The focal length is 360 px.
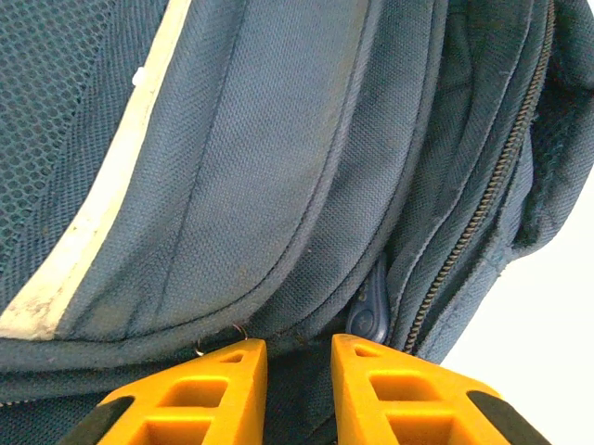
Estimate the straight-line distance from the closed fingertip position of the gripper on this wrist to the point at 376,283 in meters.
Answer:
0.028

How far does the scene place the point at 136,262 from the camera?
0.076 metres

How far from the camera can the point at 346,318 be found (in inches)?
3.95

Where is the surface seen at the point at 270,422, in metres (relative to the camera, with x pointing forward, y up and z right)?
(0.095, -0.054, -0.006)

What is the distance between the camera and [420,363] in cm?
7.3

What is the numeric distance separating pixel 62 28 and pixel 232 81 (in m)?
0.041

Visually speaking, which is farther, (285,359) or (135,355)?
(285,359)

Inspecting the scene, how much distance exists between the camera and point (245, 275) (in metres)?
0.083

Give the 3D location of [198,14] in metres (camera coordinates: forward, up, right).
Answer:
(0.072, 0.042, -0.019)

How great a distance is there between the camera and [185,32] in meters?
0.073

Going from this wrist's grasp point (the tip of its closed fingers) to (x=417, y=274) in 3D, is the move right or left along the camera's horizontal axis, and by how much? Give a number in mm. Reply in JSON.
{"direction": "right", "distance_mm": 31}

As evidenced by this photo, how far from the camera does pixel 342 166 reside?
93 millimetres

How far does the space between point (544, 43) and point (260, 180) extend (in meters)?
0.076

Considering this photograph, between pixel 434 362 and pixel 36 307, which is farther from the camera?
pixel 434 362

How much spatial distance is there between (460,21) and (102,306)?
118mm

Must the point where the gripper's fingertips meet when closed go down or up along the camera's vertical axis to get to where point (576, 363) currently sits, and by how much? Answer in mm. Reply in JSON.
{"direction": "down", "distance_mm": 32}

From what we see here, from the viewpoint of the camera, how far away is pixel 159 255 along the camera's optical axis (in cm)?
7.8

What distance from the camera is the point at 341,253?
0.093 metres

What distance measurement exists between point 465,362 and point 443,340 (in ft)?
0.216

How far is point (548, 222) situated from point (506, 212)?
0.060 ft

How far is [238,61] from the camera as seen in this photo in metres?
0.078

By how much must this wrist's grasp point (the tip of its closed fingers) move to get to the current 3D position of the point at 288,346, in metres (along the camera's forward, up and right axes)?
(0.003, 0.001, -0.002)

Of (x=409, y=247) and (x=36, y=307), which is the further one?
(x=409, y=247)

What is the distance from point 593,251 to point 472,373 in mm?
91

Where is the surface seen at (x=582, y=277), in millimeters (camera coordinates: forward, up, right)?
(173, -28, 140)
